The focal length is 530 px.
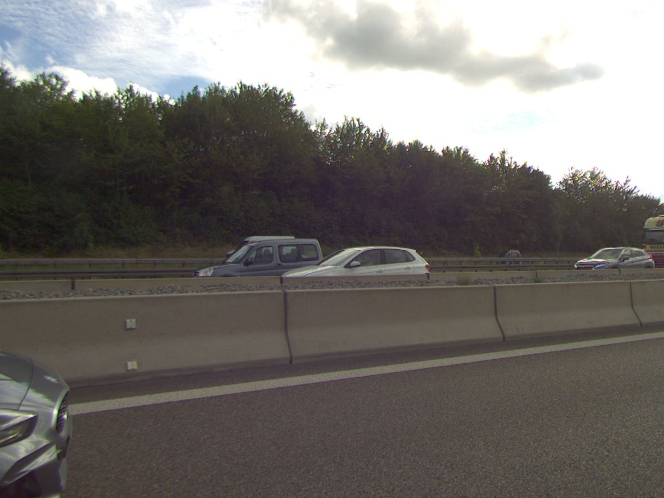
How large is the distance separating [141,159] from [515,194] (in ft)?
160

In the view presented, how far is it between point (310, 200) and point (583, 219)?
43262mm

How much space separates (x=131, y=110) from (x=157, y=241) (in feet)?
36.0

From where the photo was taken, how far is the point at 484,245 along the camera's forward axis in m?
63.7

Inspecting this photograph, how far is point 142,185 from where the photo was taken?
48.8 m

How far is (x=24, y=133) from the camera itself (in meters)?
43.6

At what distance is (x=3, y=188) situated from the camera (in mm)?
42452

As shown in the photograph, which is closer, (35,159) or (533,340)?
(533,340)

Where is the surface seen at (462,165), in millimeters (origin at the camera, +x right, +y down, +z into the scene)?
(15446, -9573, 62554)

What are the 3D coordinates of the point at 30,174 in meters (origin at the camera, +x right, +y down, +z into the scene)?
(-26.83, -6.41, 48.67)

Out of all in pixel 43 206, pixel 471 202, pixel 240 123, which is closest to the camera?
pixel 43 206

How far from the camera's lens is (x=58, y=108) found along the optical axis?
159ft

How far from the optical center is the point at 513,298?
846 centimetres

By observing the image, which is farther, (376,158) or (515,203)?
(515,203)

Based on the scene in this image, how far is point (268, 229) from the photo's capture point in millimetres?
52212

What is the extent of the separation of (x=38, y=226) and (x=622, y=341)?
140ft

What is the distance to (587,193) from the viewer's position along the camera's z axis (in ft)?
244

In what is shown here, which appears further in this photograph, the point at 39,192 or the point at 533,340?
the point at 39,192

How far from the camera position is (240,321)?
633cm

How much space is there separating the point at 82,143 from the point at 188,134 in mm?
8840

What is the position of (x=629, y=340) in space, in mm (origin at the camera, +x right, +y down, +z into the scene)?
(4461, 1317, 7834)

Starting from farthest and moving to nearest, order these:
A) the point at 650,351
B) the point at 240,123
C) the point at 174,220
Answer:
the point at 240,123, the point at 174,220, the point at 650,351

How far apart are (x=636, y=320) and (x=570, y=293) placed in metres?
1.57
